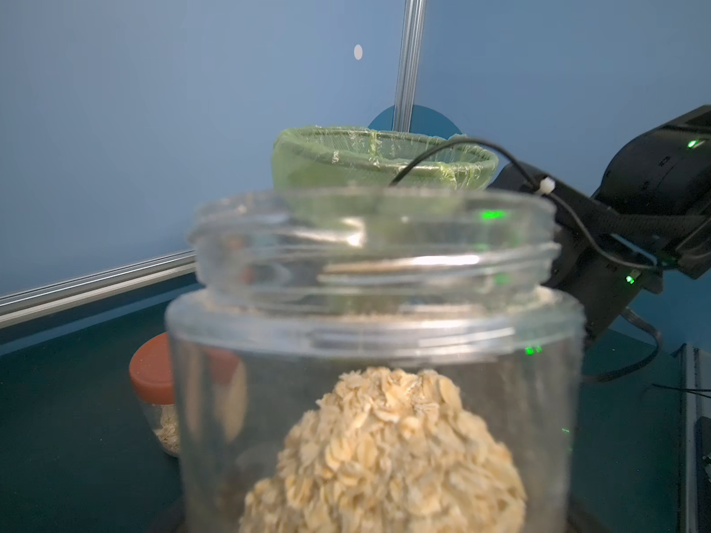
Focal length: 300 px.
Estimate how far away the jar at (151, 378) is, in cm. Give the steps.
Actual size: about 9.0 cm
Edges: (147, 341), (159, 442)
Apparent size = sqrt((159 - 147)^2 + (442 - 341)^2) = 102 px
Depth = focal length * actual size / apparent size = 300 * 9.0 / 102 = 26.5 cm
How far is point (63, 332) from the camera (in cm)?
42.4
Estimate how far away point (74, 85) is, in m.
0.355
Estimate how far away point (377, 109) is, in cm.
71.5
